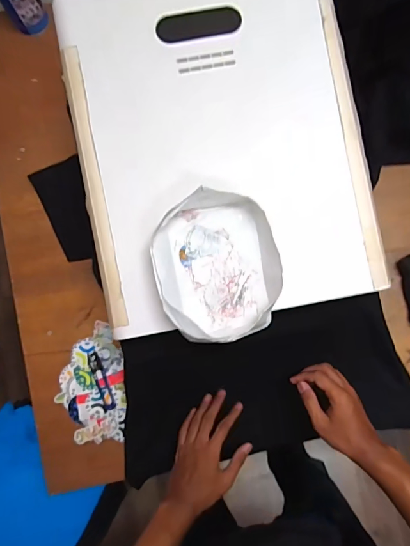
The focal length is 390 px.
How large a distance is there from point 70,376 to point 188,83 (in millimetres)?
512

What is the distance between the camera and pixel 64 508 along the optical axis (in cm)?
85.8

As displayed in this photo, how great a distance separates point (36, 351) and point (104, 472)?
24.2 centimetres

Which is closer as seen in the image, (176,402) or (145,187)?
(145,187)

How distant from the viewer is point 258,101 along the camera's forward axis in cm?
58.2

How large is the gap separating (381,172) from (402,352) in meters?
0.331

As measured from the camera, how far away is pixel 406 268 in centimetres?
68.0

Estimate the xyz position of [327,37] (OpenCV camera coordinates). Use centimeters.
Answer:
(18.0, -33.8, 58.9)

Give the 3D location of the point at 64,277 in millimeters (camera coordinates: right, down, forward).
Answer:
(-251, 12, 724)

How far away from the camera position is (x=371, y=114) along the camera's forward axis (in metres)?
0.692

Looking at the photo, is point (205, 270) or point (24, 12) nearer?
point (205, 270)

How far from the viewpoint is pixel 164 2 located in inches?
23.99

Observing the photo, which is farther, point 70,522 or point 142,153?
point 70,522

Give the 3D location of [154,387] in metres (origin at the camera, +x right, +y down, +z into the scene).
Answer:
(-0.090, 0.208, 0.688)

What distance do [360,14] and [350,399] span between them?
594mm

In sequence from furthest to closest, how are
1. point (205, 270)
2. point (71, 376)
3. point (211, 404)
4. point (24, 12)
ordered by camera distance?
1. point (24, 12)
2. point (71, 376)
3. point (211, 404)
4. point (205, 270)

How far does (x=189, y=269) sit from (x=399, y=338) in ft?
1.357

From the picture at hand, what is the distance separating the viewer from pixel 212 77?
0.591 m

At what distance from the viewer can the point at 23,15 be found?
2.551 ft

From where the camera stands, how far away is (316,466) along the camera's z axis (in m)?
0.983

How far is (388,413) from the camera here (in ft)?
2.153

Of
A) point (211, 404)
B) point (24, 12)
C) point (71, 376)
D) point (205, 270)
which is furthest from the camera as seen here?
point (24, 12)

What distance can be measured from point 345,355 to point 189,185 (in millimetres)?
398
